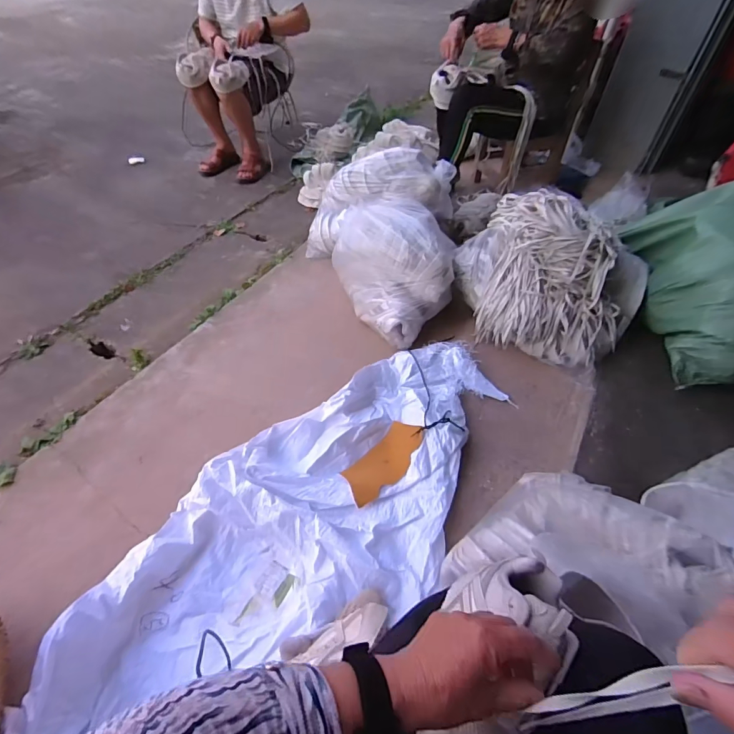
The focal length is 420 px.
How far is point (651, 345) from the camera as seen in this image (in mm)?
1305

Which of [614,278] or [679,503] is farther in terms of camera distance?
[614,278]

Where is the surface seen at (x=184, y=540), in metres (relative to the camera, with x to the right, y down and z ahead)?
(-0.380, 0.361, 0.850)

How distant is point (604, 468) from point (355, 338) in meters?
0.775

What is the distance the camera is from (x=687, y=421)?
3.868 feet

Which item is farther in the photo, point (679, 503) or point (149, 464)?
point (149, 464)

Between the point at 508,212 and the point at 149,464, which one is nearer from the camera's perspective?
the point at 149,464

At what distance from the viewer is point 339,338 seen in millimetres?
1326

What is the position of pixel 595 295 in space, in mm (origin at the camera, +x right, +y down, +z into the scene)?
(635, -198, 1196)

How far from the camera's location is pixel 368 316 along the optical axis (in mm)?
1349

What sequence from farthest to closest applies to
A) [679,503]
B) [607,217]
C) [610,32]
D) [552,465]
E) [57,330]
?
[610,32] → [607,217] → [57,330] → [552,465] → [679,503]

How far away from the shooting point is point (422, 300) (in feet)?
4.161

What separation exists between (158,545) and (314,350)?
2.151 feet

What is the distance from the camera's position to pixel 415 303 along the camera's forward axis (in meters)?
1.273

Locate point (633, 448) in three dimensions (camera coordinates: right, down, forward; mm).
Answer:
(629, 193, 1006)

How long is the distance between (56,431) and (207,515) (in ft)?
1.825

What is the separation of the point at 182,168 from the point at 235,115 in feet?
1.472

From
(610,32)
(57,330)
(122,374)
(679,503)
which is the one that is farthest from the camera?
(610,32)

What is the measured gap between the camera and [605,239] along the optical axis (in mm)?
1201

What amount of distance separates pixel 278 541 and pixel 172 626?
9.68 inches

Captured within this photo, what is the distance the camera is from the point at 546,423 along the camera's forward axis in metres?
1.151

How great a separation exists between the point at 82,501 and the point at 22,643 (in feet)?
0.960

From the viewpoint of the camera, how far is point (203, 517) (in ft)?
2.935
